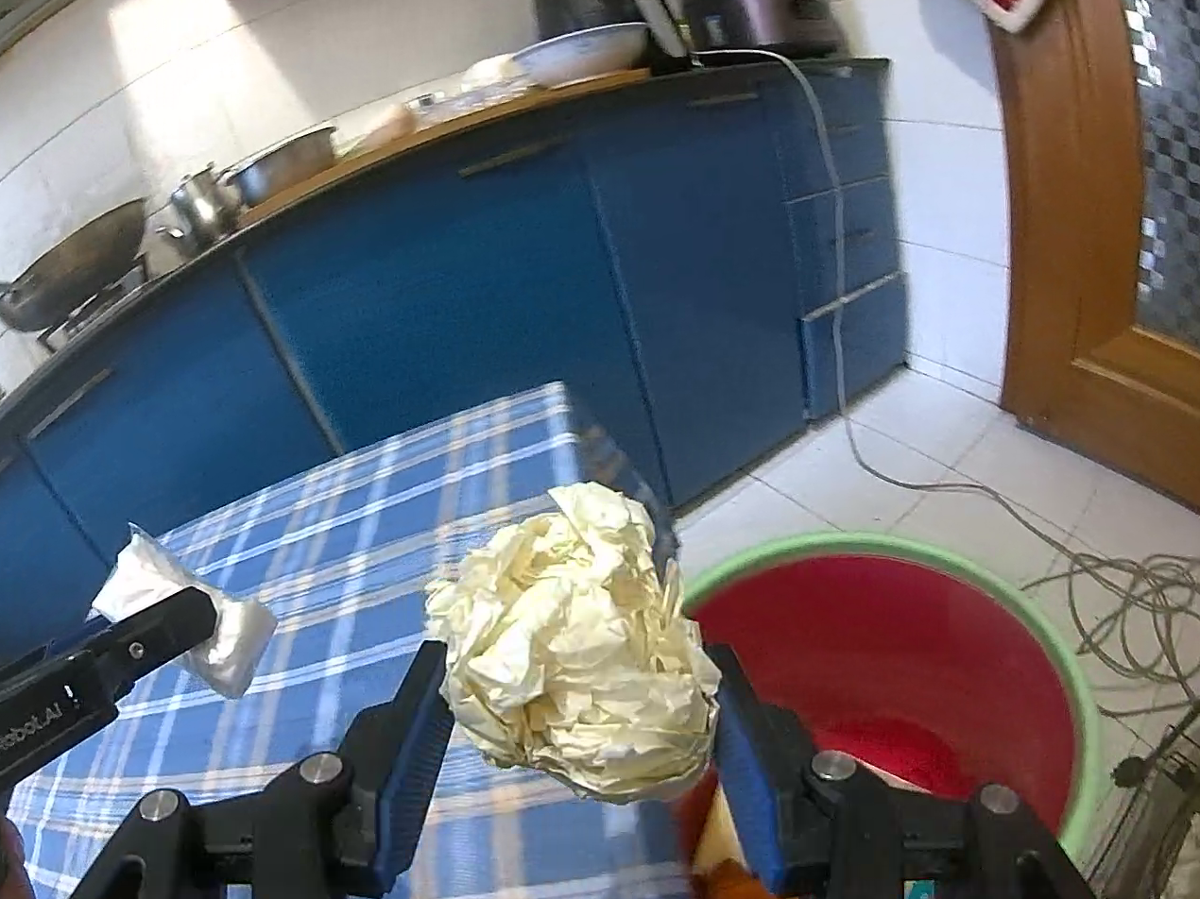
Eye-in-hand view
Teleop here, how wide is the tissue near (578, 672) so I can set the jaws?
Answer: 0.045m
